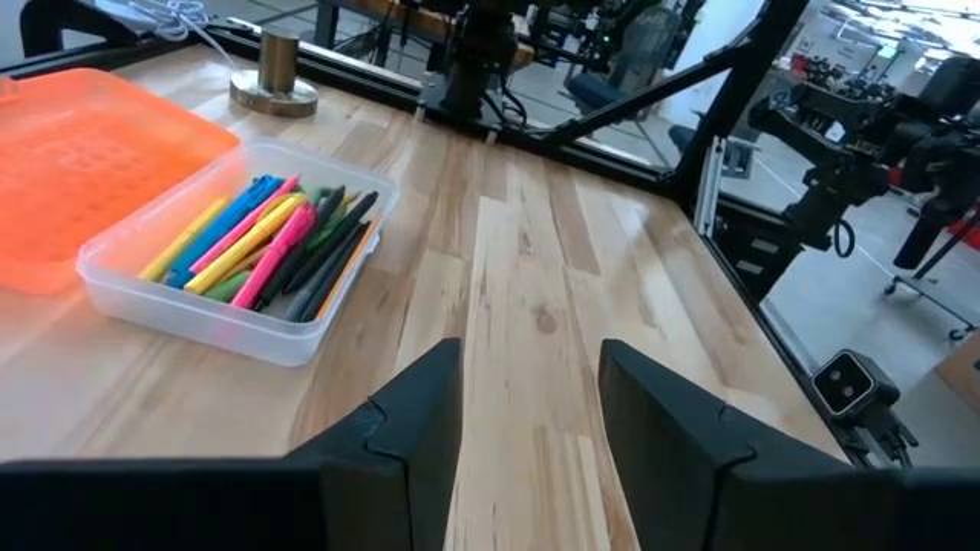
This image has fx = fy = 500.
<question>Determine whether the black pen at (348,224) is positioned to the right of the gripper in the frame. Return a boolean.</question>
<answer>False</answer>
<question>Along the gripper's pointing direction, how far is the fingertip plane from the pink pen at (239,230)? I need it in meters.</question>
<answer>0.236</answer>
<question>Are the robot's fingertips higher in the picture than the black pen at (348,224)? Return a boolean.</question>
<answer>False</answer>
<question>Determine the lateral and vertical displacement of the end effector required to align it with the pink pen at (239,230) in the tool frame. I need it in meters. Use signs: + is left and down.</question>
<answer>[0.187, 0.029]</answer>
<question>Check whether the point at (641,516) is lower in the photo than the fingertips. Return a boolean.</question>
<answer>True</answer>
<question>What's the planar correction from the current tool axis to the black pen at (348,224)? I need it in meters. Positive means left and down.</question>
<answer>[0.126, 0.037]</answer>
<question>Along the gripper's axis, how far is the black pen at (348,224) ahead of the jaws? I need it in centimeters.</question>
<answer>28.7</answer>
